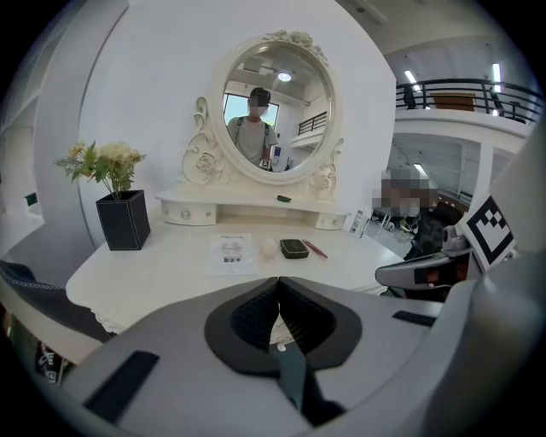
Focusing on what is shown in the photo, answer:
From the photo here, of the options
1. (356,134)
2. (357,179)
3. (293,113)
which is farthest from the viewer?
(293,113)

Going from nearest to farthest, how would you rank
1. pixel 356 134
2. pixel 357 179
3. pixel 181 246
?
pixel 181 246 < pixel 356 134 < pixel 357 179

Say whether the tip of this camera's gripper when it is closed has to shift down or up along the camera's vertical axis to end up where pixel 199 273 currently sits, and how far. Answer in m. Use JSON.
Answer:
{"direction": "down", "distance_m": 0.054}

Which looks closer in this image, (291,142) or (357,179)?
(357,179)

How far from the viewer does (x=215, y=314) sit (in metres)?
0.055

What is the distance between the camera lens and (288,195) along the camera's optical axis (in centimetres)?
55.2

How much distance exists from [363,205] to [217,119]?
946 millimetres

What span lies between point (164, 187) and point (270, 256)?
1.495 feet

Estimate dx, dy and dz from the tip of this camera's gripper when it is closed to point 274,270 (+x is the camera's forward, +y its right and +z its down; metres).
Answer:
(0.156, -0.008, 0.061)

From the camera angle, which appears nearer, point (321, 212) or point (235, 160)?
point (235, 160)

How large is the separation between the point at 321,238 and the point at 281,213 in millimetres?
206

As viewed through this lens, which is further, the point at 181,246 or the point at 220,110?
the point at 220,110

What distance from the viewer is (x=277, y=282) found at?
0.098 meters

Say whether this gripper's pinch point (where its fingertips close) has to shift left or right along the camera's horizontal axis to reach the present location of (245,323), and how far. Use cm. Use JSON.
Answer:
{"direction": "left", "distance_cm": 2.5}

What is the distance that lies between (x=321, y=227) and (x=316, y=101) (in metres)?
5.510

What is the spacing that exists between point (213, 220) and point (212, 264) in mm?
177

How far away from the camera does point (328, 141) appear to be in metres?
0.494

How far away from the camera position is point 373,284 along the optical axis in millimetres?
258

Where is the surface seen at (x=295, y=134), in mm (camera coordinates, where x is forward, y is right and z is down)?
(4390, 815, -3141)

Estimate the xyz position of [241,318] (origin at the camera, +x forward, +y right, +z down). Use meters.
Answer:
(0.061, -0.018, 0.058)

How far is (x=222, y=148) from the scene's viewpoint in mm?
393

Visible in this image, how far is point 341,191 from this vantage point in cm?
64.0

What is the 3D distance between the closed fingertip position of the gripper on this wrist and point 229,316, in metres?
0.063

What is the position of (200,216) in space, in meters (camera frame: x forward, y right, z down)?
(0.357, -0.222, -0.002)

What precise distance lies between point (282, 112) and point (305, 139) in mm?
1364

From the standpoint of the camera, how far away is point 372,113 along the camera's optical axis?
1.779 ft

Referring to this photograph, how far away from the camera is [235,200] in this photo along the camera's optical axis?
1.268 feet
